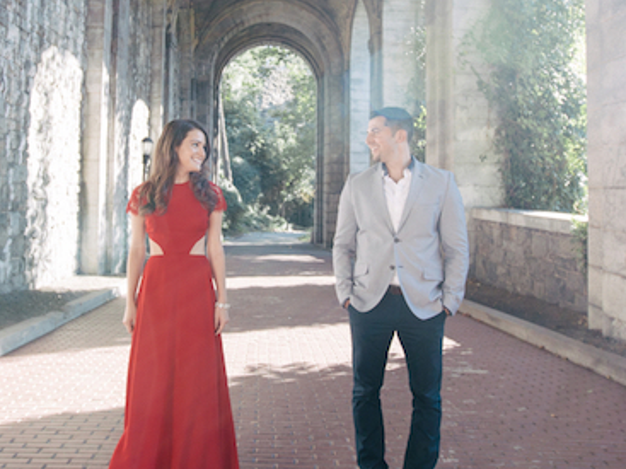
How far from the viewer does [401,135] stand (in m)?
2.59

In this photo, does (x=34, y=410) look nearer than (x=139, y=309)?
No

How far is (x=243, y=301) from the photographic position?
27.3 ft

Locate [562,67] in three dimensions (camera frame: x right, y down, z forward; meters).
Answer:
(3.54, -2.41, 8.68)

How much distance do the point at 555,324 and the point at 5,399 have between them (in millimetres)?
4946

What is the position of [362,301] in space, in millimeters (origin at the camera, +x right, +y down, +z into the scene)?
(199, 271, 2518)

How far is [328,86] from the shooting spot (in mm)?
21813

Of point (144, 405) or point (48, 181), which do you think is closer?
point (144, 405)

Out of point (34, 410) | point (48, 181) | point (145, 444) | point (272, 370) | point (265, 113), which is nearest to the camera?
point (145, 444)

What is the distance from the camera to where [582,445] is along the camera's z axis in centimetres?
337

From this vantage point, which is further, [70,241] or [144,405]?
[70,241]

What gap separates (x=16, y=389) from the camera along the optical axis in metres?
4.04

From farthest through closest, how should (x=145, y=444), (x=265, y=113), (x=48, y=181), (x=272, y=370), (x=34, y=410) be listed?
1. (x=265, y=113)
2. (x=48, y=181)
3. (x=272, y=370)
4. (x=34, y=410)
5. (x=145, y=444)

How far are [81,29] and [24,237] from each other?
3.78 meters

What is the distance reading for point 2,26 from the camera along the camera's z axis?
21.1 ft

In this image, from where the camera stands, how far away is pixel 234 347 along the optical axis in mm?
5585

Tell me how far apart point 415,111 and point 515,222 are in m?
6.36

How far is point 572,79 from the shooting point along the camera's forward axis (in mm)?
8655

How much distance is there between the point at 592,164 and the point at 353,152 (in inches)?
529

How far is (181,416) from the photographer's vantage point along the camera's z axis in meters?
2.36

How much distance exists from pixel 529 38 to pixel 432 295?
7.52m

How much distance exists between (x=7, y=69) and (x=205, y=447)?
596 centimetres

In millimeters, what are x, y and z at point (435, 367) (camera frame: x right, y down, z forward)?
(490, 533, 2509)
